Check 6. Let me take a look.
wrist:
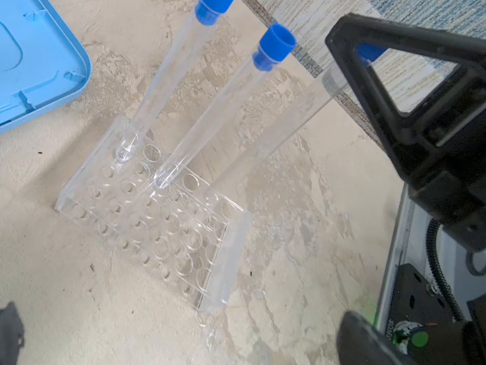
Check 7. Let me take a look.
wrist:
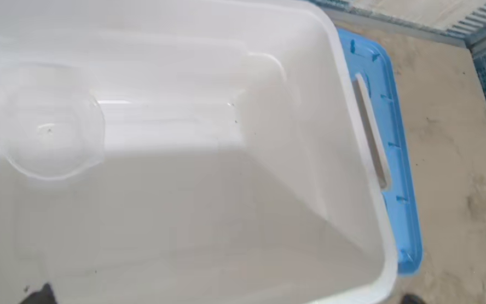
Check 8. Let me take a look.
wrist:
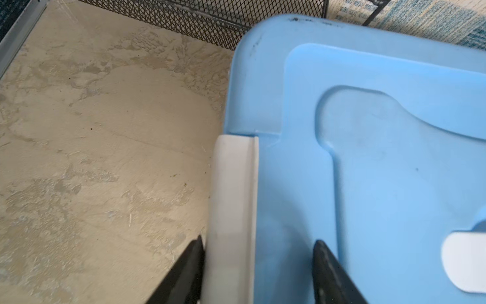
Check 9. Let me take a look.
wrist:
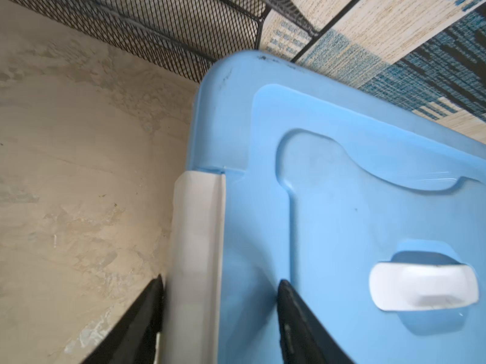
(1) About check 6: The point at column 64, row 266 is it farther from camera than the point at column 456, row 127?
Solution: yes
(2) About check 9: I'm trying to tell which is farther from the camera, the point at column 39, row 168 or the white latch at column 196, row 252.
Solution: It would be the point at column 39, row 168.
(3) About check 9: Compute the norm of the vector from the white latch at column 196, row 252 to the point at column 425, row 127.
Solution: I get 20.2cm.
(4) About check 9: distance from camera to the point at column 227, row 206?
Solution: That's 9.4cm.
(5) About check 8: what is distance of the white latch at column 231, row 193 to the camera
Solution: Approximately 9.3cm.
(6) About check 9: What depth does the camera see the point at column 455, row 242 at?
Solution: 17.5cm or so.
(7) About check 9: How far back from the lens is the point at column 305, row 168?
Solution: It's about 12.1cm away.
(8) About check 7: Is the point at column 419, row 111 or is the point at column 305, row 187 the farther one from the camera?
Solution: It would be the point at column 419, row 111.
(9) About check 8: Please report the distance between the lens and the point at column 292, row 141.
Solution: The depth is 10.5cm.
